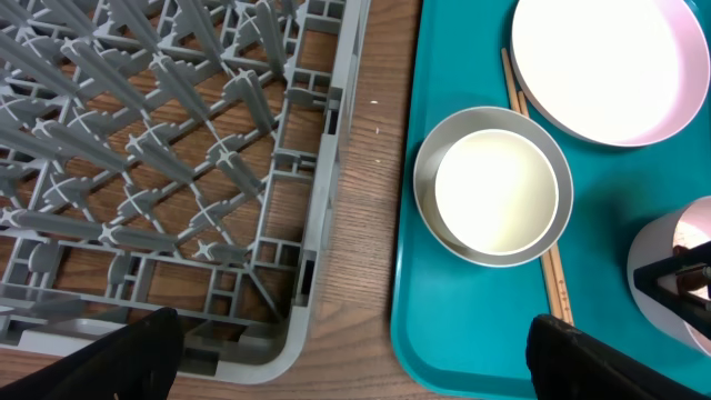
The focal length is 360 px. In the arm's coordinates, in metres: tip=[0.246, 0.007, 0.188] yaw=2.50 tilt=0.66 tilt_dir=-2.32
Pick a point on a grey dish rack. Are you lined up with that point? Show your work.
Grey dish rack: at (117, 38)
Spot straight below the gripper: (332, 292)
Error right in the image: about -0.179 m
Error up in the image: about 0.198 m
Image right, in the arm's axes = (cos(yaw), sin(yaw)) = (cos(2.50), sin(2.50)) = (-0.801, 0.598)
Image up, in the arm's axes = (-sin(yaw), cos(yaw)) = (-0.598, -0.801)
Move = error right * image right + error up * image up = -0.179 * (-0.801, 0.598) + 0.198 * (-0.598, -0.801) = (0.025, -0.266) m
New position = tip + move = (0.246, 0.007) + (0.025, -0.266) = (0.271, -0.259) m
Distance to move = sqrt(0.025^2 + (-0.266)^2) = 0.267 m
Lined up (within 0.02 m)? 0.267 >= 0.02, so no
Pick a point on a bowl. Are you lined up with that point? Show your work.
Bowl: at (497, 235)
Spot straight below the gripper: (332, 292)
Error right in the image: about 0.095 m
Error up in the image: about 0.038 m
Image right, in the arm's axes = (cos(yaw), sin(yaw)) = (cos(2.50), sin(2.50)) = (-0.801, 0.598)
Image up, in the arm's axes = (-sin(yaw), cos(yaw)) = (-0.598, -0.801)
Move = error right * image right + error up * image up = 0.095 * (-0.801, 0.598) + 0.038 * (-0.598, -0.801) = (-0.099, 0.026) m
New position = tip + move = (0.246, 0.007) + (-0.099, 0.026) = (0.147, 0.033) m
Distance to move = sqrt((-0.099)^2 + 0.026^2) = 0.102 m
Lined up (within 0.02 m)? 0.102 >= 0.02, so no
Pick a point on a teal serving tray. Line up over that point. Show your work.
Teal serving tray: at (468, 306)
Spot straight below the gripper: (332, 292)
Error right in the image: about 0.110 m
Error up in the image: about -0.010 m
Image right, in the arm's axes = (cos(yaw), sin(yaw)) = (cos(2.50), sin(2.50)) = (-0.801, 0.598)
Image up, in the arm's axes = (-sin(yaw), cos(yaw)) = (-0.598, -0.801)
Move = error right * image right + error up * image up = 0.110 * (-0.801, 0.598) + (-0.010) * (-0.598, -0.801) = (-0.082, 0.074) m
New position = tip + move = (0.246, 0.007) + (-0.082, 0.074) = (0.164, 0.081) m
Distance to move = sqrt((-0.082)^2 + 0.074^2) = 0.110 m
Lined up to begin with (within 0.02 m)? 0.110 >= 0.02, so no
